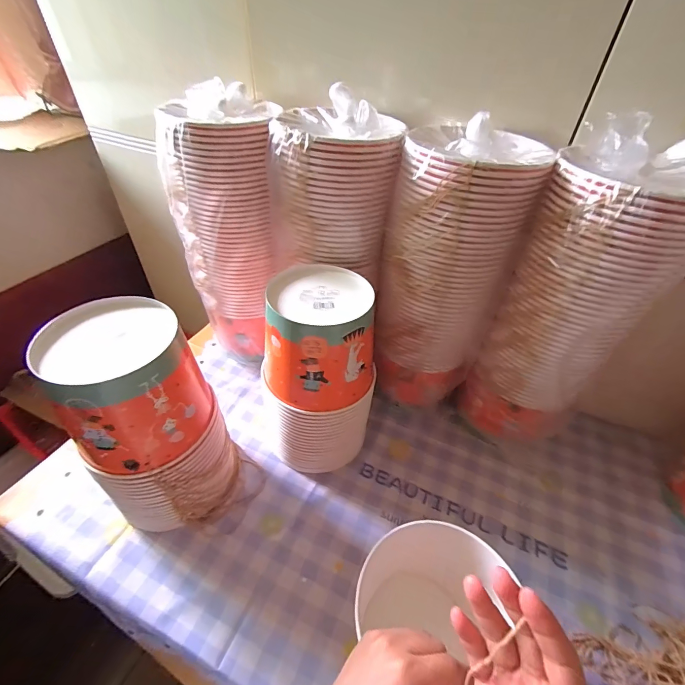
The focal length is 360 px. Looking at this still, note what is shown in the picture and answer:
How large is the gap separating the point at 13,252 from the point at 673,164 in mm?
1390

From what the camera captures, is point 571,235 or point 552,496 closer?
point 571,235

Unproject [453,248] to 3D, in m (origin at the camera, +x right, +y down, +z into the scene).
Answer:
(0.128, -0.109, 0.410)

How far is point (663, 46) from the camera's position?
60.3 cm

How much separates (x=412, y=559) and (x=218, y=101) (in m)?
0.647

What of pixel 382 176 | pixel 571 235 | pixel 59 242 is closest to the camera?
pixel 571 235

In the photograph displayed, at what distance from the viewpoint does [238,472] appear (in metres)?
0.557

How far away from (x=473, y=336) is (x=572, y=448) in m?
0.299

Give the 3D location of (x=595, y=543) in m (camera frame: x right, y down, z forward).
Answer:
(0.364, 0.289, 0.511)

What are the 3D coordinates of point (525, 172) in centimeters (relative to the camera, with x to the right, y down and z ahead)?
(19.3, -17.8, 37.4)

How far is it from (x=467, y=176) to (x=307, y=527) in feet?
1.604

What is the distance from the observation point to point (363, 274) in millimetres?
513

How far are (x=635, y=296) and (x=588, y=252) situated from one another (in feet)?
0.214

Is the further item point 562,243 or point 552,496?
point 552,496

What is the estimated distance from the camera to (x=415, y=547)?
0.454 meters

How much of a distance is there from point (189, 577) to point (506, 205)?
58.7cm

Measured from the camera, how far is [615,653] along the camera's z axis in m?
0.416

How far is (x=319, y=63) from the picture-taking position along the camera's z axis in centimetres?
59.4

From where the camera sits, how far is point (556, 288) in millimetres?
403

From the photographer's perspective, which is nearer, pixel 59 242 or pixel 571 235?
pixel 571 235

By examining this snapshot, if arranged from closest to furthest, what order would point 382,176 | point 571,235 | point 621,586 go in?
point 571,235, point 382,176, point 621,586

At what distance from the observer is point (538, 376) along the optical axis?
0.468m

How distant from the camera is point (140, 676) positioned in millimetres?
956
